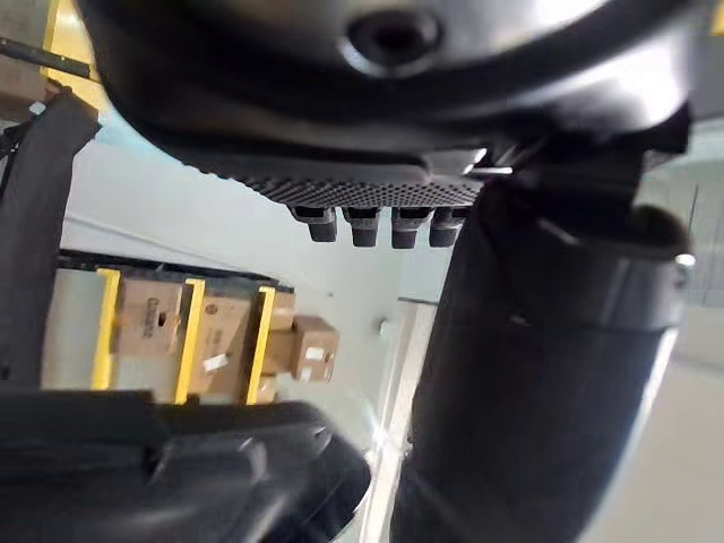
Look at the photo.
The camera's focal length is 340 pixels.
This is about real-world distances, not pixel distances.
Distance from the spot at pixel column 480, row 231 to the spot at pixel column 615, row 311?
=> 2.1 cm
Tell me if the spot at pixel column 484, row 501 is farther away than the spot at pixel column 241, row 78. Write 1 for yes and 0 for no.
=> 1
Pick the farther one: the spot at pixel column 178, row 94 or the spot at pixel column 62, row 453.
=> The spot at pixel column 62, row 453
